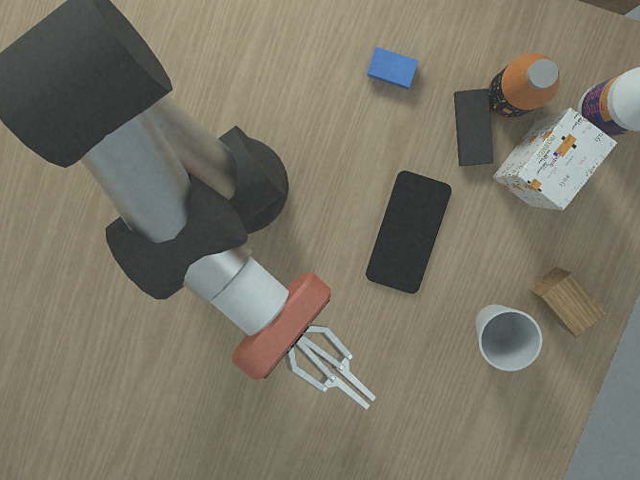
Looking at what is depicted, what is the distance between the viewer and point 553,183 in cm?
68.6

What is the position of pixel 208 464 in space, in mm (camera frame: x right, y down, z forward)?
(-158, 318, 896)

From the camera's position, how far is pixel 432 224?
0.834 m

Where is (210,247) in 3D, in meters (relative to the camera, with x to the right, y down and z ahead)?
(-0.109, 0.007, 0.632)

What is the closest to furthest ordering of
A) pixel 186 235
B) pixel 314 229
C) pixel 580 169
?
pixel 186 235
pixel 580 169
pixel 314 229

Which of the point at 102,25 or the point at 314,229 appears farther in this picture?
the point at 314,229

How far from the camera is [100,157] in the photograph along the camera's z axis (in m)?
0.531

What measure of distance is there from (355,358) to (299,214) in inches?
8.35

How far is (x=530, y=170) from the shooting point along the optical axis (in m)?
0.687

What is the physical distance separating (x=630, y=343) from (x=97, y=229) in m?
1.318

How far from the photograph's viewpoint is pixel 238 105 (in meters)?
0.849

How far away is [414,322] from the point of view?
0.856 metres

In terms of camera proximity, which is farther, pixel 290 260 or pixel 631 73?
pixel 290 260

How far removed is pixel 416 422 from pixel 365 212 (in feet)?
0.977

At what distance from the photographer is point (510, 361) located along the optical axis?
778 millimetres

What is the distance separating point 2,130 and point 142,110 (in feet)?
1.518

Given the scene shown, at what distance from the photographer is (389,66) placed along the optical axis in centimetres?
80.5
